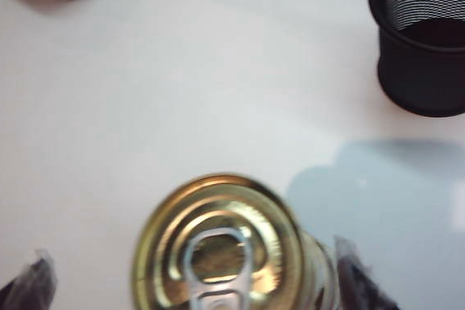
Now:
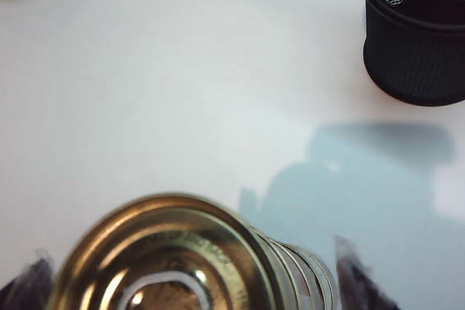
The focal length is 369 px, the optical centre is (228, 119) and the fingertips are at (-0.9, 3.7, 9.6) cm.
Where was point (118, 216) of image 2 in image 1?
[185, 189]
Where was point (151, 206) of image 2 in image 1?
[209, 182]
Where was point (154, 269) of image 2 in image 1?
[211, 226]
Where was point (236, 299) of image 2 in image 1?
[270, 246]
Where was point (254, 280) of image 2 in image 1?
[285, 233]
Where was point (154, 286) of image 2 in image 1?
[211, 238]
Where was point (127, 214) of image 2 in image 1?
[191, 188]
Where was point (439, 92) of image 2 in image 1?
[445, 104]
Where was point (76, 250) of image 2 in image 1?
[158, 208]
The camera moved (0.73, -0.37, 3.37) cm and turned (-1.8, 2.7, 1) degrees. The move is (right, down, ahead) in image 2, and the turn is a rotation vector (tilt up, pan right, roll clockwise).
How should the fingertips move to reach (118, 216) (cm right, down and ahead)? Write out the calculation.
Match in image 1: (185, 189)
Lens distortion: small
With the camera's turn undone = (185, 189) rotated by (1.8, -2.7, -1) degrees = (169, 178)
Parallax in x = 169 - 118 = 51 px
Pixels from centre = 169 - 228 = -59 px
Depth = (focal length · move right - pixels from centre · move ahead) / parallax = (369 · 0.73 - (-59) · 3.37) / 51 = (269.37 - (-198.83)) / 51 = 468.2 / 51 = 9.2 cm
Right of the camera = (x - centre x) · depth / focal length = (118 - 228) · 9.2 / 369 = -2.7 cm
Down from the camera = (y - centre y) · depth / focal length = (216 - 119) · 9.2 / 369 = 2.4 cm
Offset = (right, down, depth) - fingertips = (-2.7, 2.4, 9.2) - (-0.9, 3.7, 9.6) = (-1.8, -1.3, -0.4) cm
If I closed now, would that point be between the fingertips? maybe
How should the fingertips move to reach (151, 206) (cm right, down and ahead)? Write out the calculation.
Match in image 1: (209, 182)
Lens distortion: small
With the camera's turn undone = (209, 182) rotated by (1.8, -2.7, -1) degrees = (193, 171)
Parallax in x = 193 - 151 = 42 px
Pixels from centre = 193 - 228 = -35 px
Depth = (focal length · move right - pixels from centre · move ahead) / parallax = (369 · 0.73 - (-35) · 3.37) / 42 = (269.37 - (-117.95)) / 42 = 387.32 / 42 = 9.2 cm
Right of the camera = (x - centre x) · depth / focal length = (151 - 228) · 9.2 / 369 = -1.9 cm
Down from the camera = (y - centre y) · depth / focal length = (206 - 119) · 9.2 / 369 = 2.2 cm
Offset = (right, down, depth) - fingertips = (-1.9, 2.2, 9.2) - (-0.9, 3.7, 9.6) = (-1.0, -1.5, -0.4) cm
If I closed now, would that point be between the fingertips? maybe
